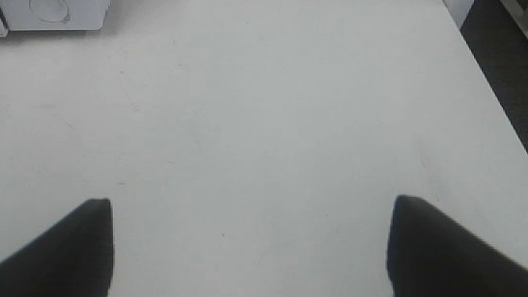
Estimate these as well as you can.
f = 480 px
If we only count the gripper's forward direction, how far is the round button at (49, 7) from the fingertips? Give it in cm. 38 cm
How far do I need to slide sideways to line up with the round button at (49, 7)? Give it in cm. left: 19 cm
